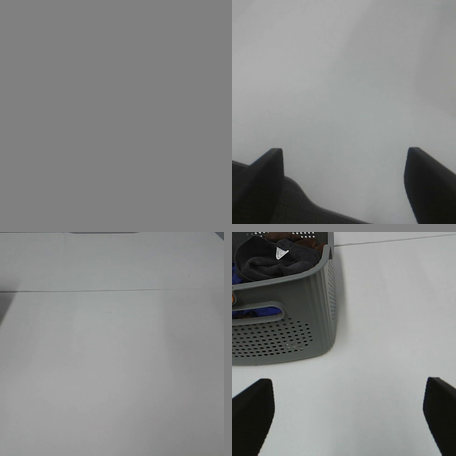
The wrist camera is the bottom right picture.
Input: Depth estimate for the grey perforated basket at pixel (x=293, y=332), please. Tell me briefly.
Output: 14.6 in.
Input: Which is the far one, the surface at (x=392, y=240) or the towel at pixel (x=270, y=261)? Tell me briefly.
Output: the surface at (x=392, y=240)
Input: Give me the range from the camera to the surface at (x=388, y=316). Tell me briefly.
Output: Close to 19.6 in.
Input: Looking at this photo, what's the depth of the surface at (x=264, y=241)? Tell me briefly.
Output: Roughly 16.3 in.
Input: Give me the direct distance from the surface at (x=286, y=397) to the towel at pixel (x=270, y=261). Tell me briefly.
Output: Roughly 10.3 in in a straight line.
